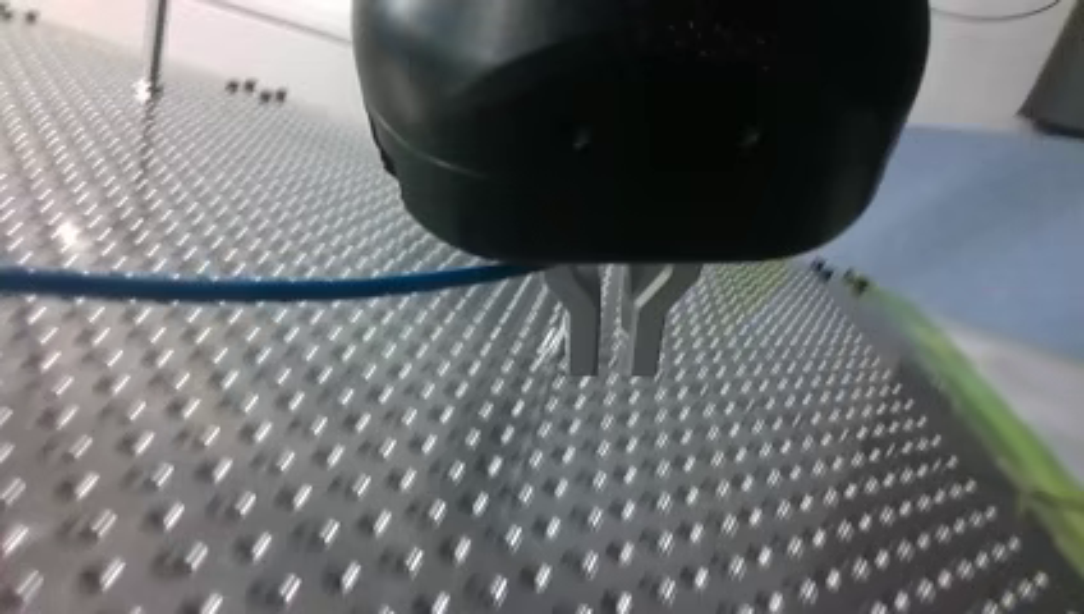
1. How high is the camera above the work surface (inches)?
4.5 inches.
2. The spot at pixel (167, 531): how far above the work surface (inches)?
0.0 inches.
